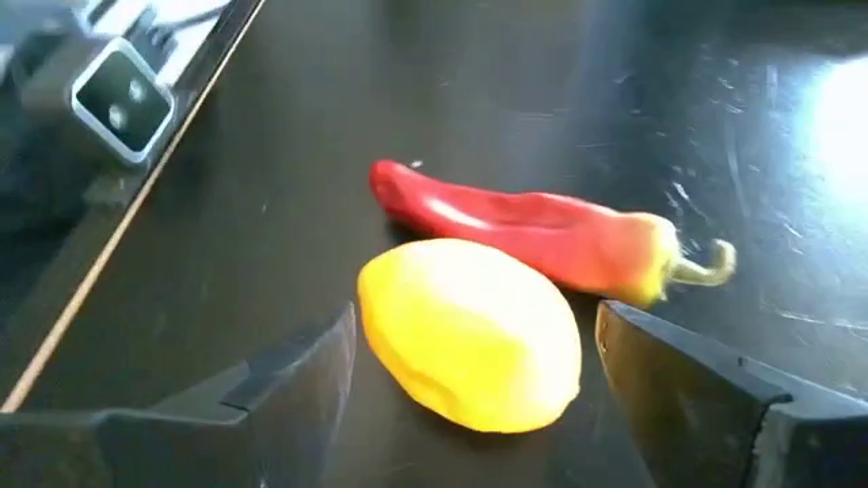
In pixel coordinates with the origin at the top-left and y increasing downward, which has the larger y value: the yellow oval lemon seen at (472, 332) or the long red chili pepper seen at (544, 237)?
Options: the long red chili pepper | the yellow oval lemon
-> the yellow oval lemon
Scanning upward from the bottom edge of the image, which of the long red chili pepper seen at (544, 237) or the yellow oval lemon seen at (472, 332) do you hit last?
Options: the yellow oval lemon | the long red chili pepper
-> the long red chili pepper
